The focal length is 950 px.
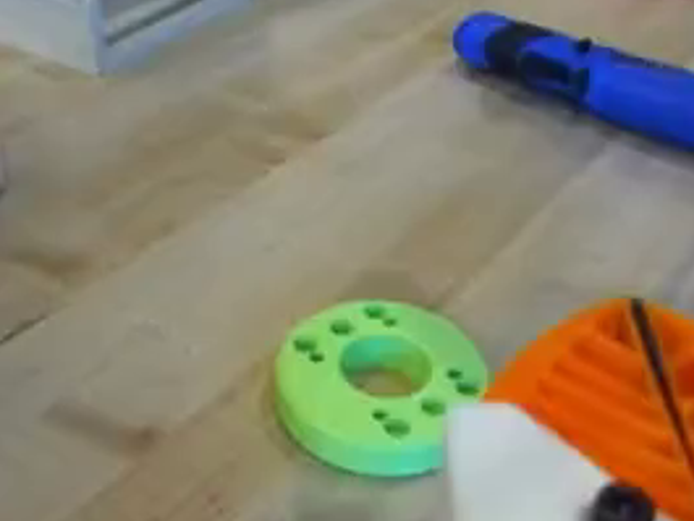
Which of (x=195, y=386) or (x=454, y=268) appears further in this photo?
(x=454, y=268)

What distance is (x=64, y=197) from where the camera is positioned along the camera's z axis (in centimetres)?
50.3

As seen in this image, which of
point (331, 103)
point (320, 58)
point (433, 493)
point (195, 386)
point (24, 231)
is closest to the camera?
point (433, 493)

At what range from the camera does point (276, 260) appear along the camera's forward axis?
47.3 cm

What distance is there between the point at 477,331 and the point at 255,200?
148mm

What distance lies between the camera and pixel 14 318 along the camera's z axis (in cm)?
42.5

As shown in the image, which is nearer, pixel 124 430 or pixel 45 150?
pixel 124 430

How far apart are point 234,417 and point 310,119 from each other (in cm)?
25.8

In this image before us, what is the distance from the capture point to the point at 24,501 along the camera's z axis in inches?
13.61

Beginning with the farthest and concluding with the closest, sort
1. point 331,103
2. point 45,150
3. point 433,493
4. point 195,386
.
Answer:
point 331,103, point 45,150, point 195,386, point 433,493

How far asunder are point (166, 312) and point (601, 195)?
0.861 feet

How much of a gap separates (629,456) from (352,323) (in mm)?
295

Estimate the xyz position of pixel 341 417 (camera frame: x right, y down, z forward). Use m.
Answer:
(-0.002, 0.060, 0.365)

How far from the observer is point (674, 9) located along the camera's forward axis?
80.3cm

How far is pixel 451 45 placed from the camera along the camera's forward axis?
700mm

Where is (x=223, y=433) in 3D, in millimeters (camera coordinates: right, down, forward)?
(-48, 68, 378)

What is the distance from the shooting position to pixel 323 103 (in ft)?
2.005

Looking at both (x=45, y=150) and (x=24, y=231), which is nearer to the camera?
(x=24, y=231)

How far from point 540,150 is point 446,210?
0.326 ft

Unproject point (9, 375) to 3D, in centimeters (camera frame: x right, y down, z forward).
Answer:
(-13.7, 4.7, 39.6)

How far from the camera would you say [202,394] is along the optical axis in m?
0.396

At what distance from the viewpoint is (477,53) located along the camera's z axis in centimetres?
65.0

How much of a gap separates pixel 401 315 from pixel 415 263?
68 mm
